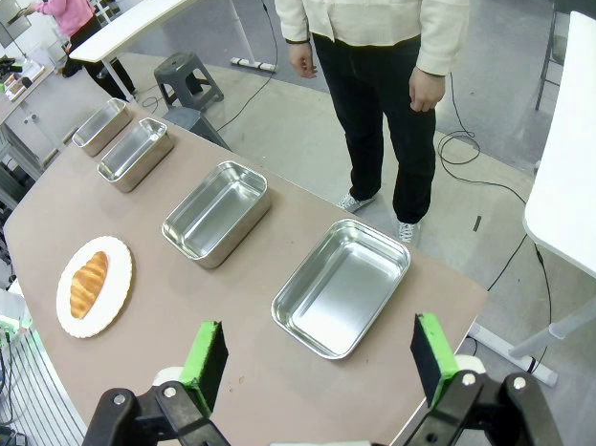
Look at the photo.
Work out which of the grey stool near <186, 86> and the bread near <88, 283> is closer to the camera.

The bread is nearer.

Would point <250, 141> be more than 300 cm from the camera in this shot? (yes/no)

No.

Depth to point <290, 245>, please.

Roughly 56 cm from the viewpoint.

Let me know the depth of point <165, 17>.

Approximately 143 cm.

